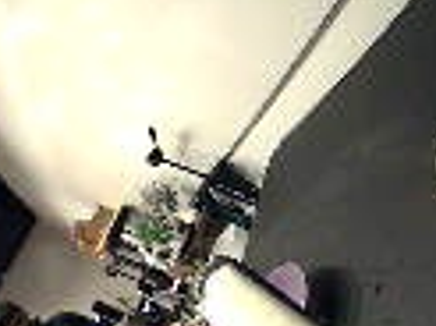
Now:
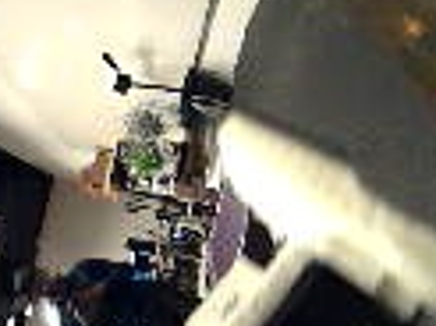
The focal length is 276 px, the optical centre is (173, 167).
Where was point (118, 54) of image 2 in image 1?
[161, 131]
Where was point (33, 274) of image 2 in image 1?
[7, 311]
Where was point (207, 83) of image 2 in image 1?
[233, 176]
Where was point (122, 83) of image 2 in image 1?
[155, 157]
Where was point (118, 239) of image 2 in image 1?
[87, 299]
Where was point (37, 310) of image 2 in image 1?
out of view
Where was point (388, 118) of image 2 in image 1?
[416, 249]
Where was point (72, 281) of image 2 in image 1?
out of view
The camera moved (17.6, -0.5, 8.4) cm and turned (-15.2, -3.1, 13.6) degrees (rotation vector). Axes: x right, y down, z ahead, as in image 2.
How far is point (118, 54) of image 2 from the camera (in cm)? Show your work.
Match in image 1: (161, 131)
Lens distortion: too large to triangulate
Depth ≈ 124.8 cm
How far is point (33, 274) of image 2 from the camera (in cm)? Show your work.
Match in image 1: (7, 311)
Lens distortion: too large to triangulate
Depth ≈ 153.0 cm
